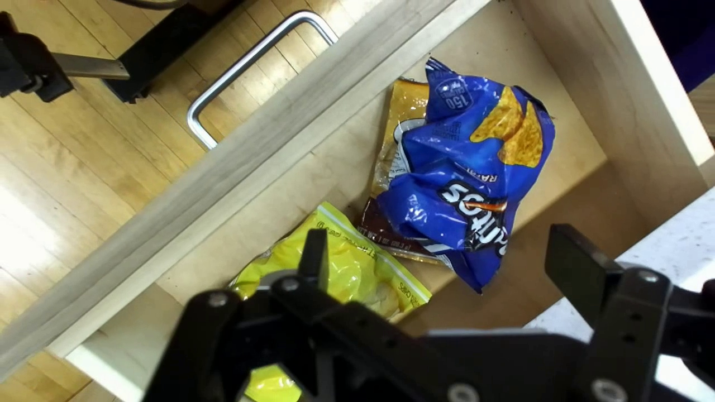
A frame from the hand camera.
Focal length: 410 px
the spot at column 476, row 154 depth from viewpoint (cm) ... 22.7
the spot at column 485, row 143 distance to camera (cm) ... 22.6
direct distance the spot at column 556, row 163–the spot at column 37, row 256 (cm) ... 120.2
the spot at column 104, row 48/the spot at column 70, row 264 closer to camera ... spot at column 104, row 48
the spot at column 556, row 163 depth estimate (cm) ... 31.9
